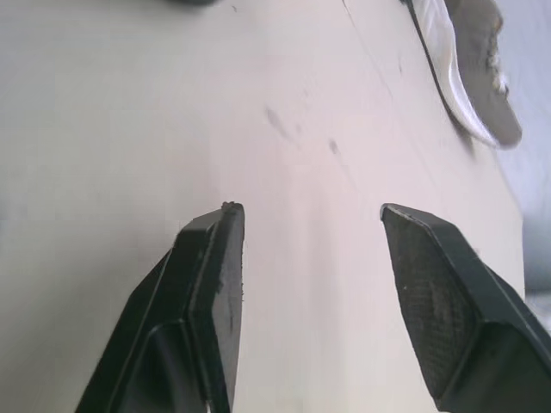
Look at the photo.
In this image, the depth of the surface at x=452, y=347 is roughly 0.062 m.
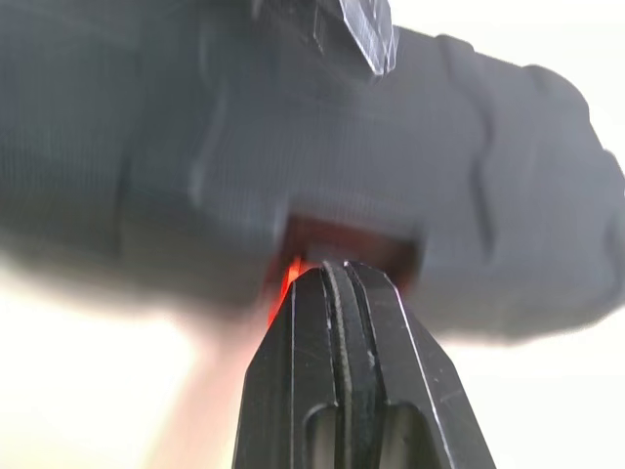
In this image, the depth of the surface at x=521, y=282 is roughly 0.117 m.
